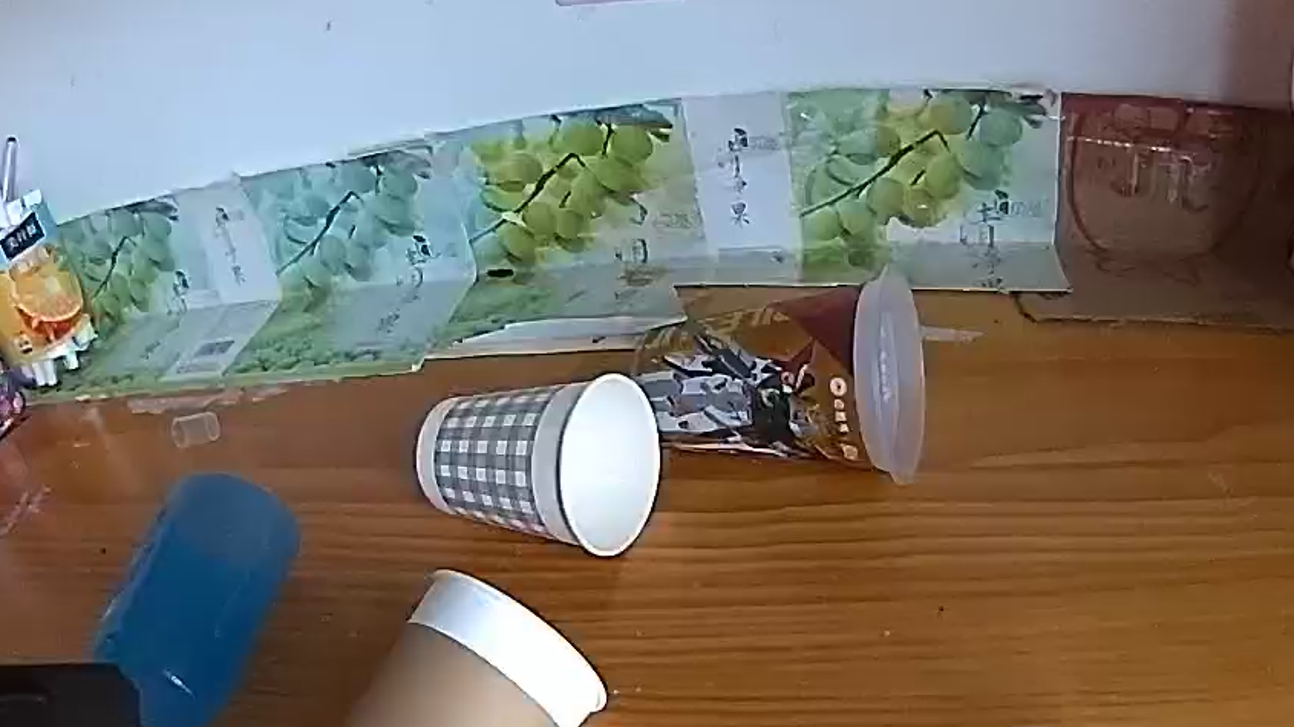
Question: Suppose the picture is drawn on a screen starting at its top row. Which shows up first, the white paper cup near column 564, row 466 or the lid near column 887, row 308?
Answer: The lid

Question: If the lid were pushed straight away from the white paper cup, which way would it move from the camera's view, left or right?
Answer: Right

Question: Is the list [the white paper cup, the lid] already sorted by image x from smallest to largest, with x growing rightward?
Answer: Yes

